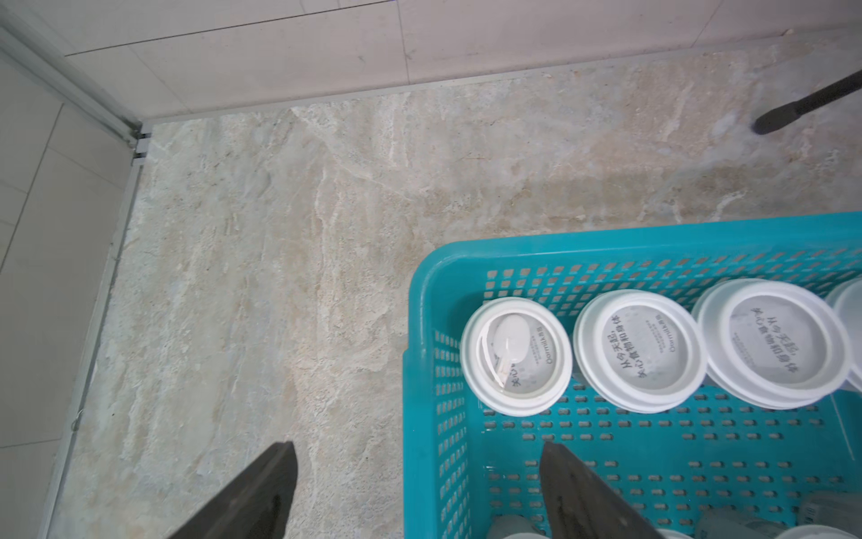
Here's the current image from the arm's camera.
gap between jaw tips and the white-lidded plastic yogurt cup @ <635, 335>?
Roughly 17.1 cm.
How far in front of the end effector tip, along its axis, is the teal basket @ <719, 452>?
Roughly 8.4 cm.
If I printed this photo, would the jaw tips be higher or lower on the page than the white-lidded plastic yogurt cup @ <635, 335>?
Lower.
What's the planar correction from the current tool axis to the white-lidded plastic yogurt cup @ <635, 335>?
Right 13.9 cm; down 2.9 cm.
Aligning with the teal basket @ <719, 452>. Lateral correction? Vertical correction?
Right 22.5 cm; down 12.0 cm.
